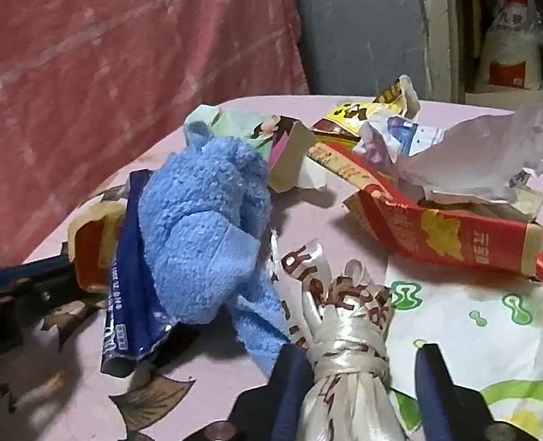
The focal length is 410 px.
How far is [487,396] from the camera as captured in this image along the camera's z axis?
0.096m

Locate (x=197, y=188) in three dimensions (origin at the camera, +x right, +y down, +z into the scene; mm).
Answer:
(-28, -12, 153)

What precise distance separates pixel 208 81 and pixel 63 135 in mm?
196

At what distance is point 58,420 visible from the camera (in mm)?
143

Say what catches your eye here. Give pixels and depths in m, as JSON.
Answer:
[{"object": "white-green wrapper", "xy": [517, 338], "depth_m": 0.106}, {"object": "red carton", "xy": [463, 232], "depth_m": 0.119}]

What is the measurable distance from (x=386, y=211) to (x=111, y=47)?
1.039 feet

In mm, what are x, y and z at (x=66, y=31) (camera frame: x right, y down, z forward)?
(-183, -161, 291)

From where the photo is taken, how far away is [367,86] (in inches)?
28.57

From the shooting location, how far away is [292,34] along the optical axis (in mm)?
610

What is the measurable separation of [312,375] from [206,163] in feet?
0.306

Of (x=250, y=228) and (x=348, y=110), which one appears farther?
(x=348, y=110)

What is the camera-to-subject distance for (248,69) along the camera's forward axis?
521 millimetres

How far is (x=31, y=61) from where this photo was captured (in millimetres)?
269

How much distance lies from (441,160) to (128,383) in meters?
0.154

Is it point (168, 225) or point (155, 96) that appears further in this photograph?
point (155, 96)

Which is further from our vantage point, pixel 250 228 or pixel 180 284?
pixel 250 228

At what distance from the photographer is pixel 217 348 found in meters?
0.157

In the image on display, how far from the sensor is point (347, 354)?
109 mm
